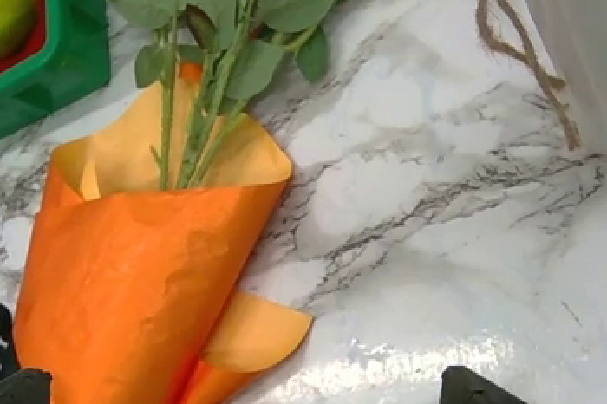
A hand reaching in from which edge of the photo is less likely to knock the orange paper @ (144,332), left or right? Return JSON.
Answer: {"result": "right"}
Which side edge, left or right, would the orange paper @ (144,332) leave the frame through if it took the shortest horizontal path out? Return JSON.
Answer: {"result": "left"}
